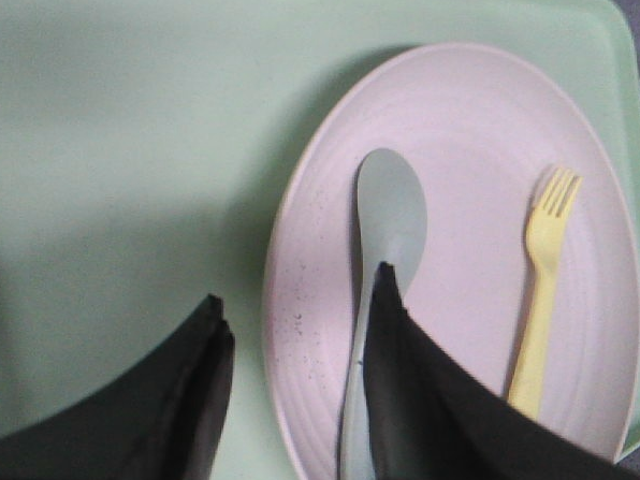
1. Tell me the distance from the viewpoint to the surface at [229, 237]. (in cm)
18.8cm
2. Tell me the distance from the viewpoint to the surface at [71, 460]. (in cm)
6.3cm
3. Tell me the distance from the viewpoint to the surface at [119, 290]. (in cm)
16.9cm
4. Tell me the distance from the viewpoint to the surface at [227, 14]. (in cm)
18.9cm
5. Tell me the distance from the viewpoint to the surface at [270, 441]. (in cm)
19.7cm
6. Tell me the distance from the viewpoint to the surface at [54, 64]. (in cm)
15.9cm
